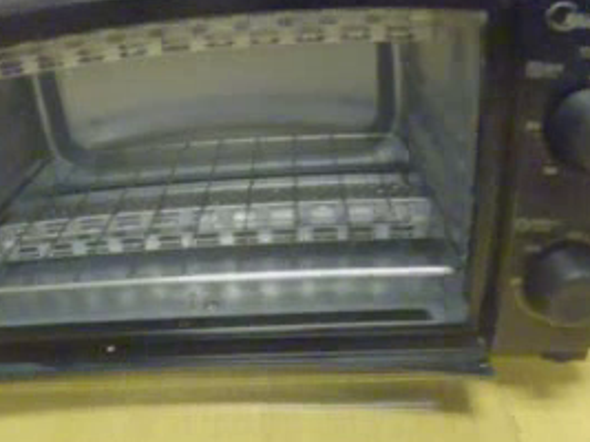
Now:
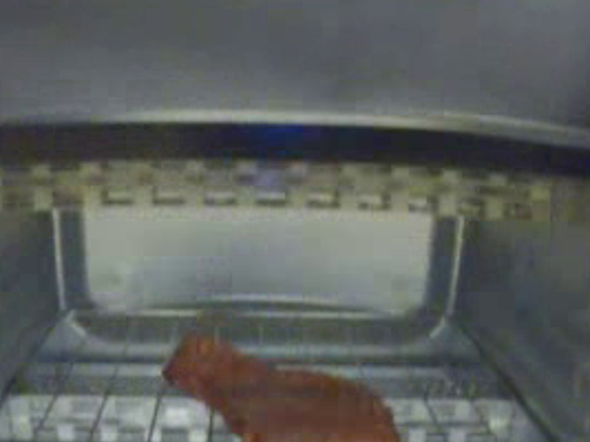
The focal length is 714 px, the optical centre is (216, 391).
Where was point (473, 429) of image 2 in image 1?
[396, 224]
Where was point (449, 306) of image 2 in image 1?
[395, 120]
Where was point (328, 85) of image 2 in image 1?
out of view
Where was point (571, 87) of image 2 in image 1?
out of view
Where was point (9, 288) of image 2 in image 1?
out of view
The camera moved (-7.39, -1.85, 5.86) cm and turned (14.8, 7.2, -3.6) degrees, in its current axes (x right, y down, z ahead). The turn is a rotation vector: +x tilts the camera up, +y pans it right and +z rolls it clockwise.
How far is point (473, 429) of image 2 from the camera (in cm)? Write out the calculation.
Match in image 1: (396, 224)
Lens distortion: too large to triangulate
Depth: about 30.4 cm
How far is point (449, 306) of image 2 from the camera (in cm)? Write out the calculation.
Match in image 1: (395, 120)
Lens distortion: too large to triangulate
Depth: about 42.4 cm
